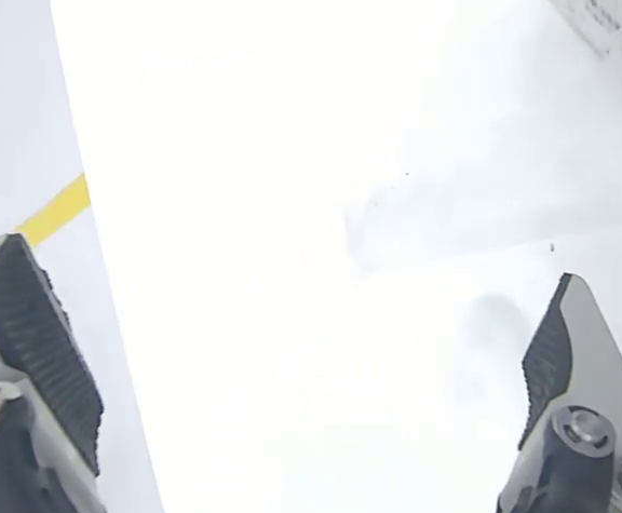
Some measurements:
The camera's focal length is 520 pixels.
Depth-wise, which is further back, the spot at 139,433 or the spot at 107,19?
The spot at 139,433
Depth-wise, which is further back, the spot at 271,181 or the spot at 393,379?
The spot at 271,181
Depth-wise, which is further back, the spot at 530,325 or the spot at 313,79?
The spot at 313,79
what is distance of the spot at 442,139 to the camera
11 inches
